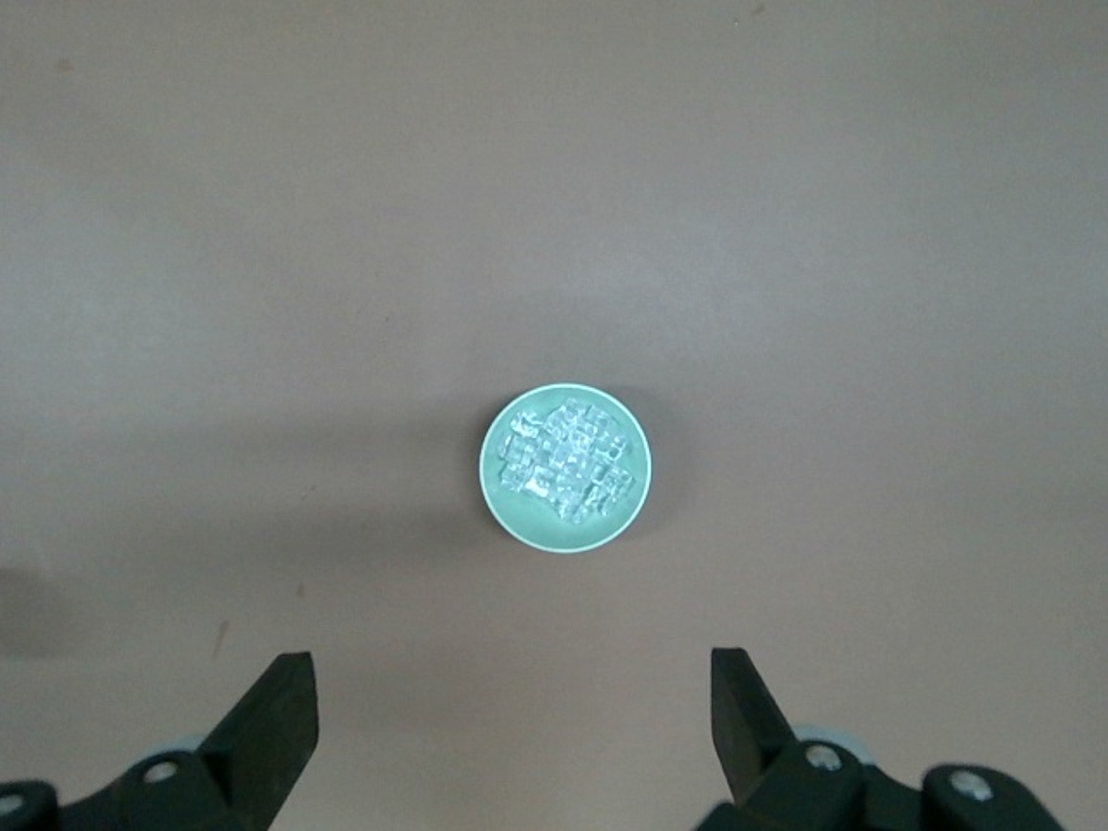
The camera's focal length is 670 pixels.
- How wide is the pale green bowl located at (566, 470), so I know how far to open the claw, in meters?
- Somewhere near 0.138 m.
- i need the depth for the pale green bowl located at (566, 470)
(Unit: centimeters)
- 55.2 cm.
